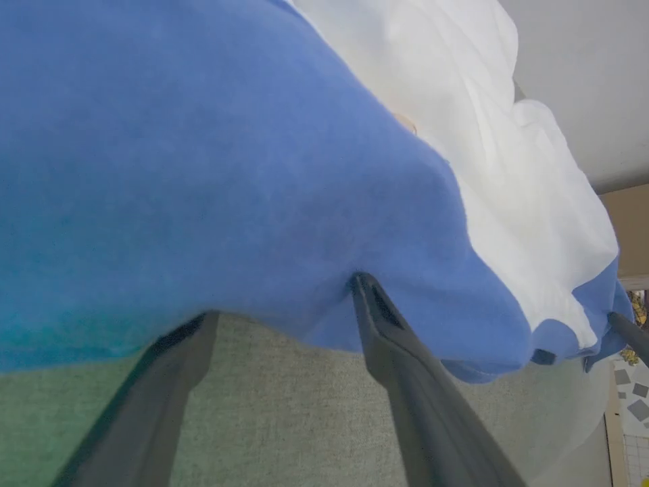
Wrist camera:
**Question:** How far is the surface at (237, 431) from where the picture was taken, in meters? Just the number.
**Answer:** 0.110

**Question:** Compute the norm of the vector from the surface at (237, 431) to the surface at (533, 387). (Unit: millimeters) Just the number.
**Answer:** 262

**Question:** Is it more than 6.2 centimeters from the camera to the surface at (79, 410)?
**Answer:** yes

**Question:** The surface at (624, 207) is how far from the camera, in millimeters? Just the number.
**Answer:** 923

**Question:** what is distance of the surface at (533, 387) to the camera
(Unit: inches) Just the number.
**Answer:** 10.9

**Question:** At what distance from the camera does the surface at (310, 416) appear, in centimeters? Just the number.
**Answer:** 13.0

